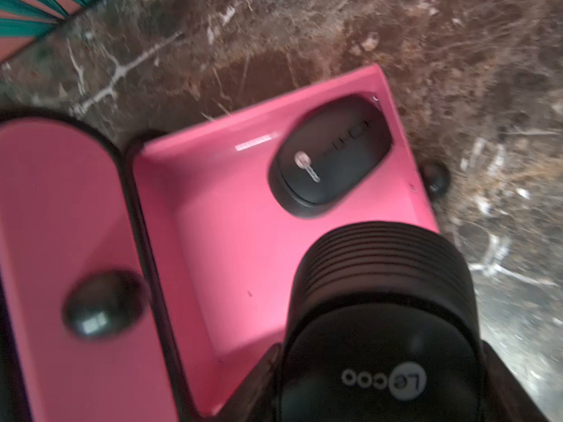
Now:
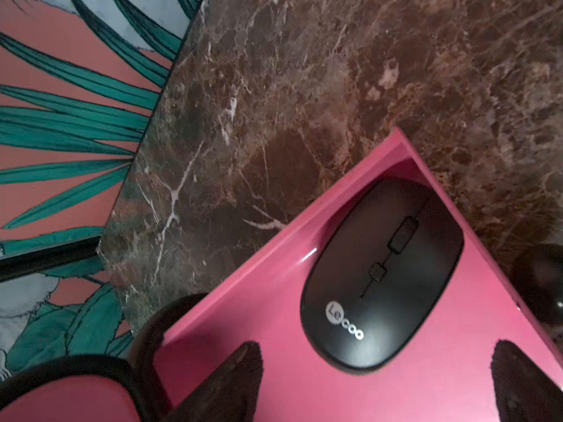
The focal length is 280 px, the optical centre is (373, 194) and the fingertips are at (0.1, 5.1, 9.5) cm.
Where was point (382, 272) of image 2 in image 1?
[342, 145]
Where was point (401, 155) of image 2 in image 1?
[370, 85]
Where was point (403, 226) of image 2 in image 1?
[360, 125]
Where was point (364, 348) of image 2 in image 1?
[317, 186]
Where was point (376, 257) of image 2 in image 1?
[339, 135]
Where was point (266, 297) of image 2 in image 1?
[226, 160]
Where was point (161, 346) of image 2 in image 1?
[141, 154]
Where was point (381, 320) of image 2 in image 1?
[333, 172]
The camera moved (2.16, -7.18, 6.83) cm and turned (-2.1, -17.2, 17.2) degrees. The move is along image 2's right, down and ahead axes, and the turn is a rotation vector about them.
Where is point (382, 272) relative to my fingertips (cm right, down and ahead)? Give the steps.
In image 1: (342, 145)
Lens distortion: small
With the camera's turn undone = (342, 145) rotated by (2.1, 17.2, -17.2) degrees = (411, 133)
Shift in y = 133 − 272 = -139 px
Pixels from centre = 133 − 194 = -61 px
Depth = (focal length × move down − pixels from centre × move ahead) / shift = (280 × (-7.18) − (-61) × 6.83) / (-139) = (-2010.4 − (-416.63)) / (-139) = -1593.77 / (-139) = 11.5 cm
Right of the camera ≈ 0.4 cm
Down from the camera ≈ 3.0 cm
From the fingertips = (right, down, depth) − fingertips = (0.4, 3.0, 11.5) − (0.1, 5.1, 9.5) = (0.3, -2.1, 2.0) cm
Between the fingers? no
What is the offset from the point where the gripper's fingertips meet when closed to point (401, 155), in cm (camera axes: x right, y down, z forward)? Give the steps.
In image 1: (370, 85)
Lens distortion: small, but non-square pixels can throw off triangulation
Depth by eye ≈ 13.5 cm
Right of the camera ≈ 1.4 cm
Down from the camera ≈ -1.7 cm
From the fingertips = (right, down, depth) − fingertips = (1.4, -1.7, 13.5) − (0.1, 5.1, 9.5) = (1.3, -6.8, 4.0) cm
Between the fingers? no
